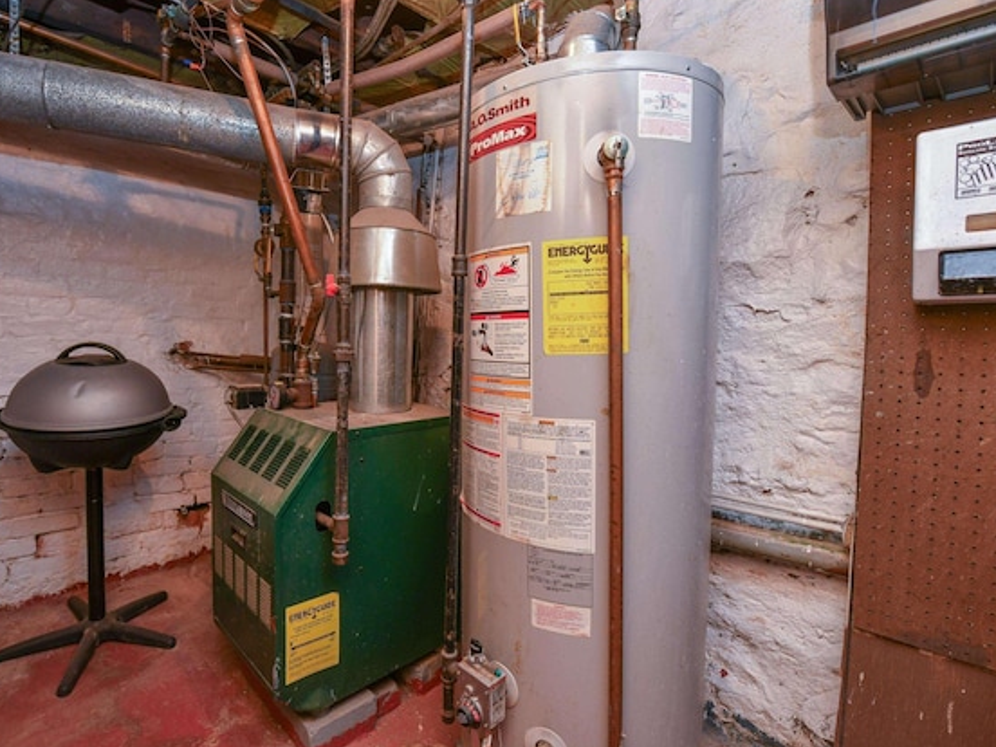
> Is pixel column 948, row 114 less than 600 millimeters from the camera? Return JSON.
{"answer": false}
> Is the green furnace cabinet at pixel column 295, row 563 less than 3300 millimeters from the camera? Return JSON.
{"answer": true}
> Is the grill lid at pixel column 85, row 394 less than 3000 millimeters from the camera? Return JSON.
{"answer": true}
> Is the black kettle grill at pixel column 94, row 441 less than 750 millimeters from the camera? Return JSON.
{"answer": false}
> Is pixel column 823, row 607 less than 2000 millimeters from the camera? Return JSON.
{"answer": true}
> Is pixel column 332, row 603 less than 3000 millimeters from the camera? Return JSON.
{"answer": true}
